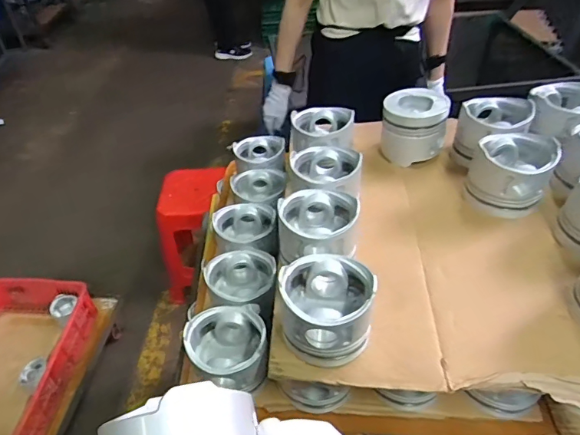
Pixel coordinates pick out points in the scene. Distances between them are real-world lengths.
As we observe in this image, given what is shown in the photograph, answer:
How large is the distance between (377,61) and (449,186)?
0.62 meters

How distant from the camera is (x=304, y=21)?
1251 millimetres

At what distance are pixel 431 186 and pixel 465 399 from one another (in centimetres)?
33.4

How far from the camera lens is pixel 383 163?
79.3 centimetres

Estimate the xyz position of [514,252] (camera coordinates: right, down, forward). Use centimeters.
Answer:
(30.0, 5.1, 64.2)

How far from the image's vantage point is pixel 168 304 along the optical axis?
178.2cm

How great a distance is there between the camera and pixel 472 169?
2.301ft

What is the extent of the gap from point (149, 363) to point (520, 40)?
180.8 cm

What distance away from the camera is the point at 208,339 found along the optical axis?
611 millimetres

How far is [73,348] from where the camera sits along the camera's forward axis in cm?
142.7

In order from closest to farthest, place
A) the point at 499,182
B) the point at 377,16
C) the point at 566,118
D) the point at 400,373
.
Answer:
1. the point at 400,373
2. the point at 499,182
3. the point at 566,118
4. the point at 377,16

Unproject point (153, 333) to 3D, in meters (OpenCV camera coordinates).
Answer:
(-0.535, 0.455, 1.687)

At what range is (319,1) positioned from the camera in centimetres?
125.8

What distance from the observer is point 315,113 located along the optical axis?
815mm

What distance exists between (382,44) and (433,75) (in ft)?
0.96

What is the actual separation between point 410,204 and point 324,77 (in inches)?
28.20

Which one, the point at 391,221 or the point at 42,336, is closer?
the point at 391,221

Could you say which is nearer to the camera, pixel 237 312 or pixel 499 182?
pixel 237 312

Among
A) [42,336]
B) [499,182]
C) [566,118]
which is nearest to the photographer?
[499,182]

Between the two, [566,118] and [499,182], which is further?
[566,118]

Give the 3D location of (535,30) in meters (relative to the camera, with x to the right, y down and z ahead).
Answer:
(1.207, -0.919, 2.448)

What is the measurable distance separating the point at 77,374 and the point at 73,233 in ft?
4.78

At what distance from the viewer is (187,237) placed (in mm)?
1615
